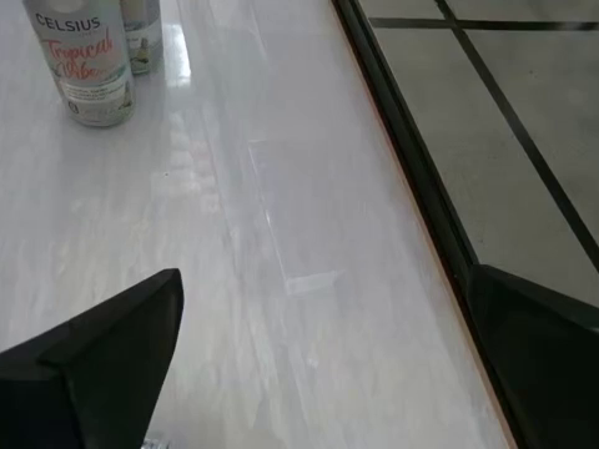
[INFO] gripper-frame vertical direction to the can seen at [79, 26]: up
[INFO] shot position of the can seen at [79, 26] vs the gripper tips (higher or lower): higher
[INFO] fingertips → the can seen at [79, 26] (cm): 24.5
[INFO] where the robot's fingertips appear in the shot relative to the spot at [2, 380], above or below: above
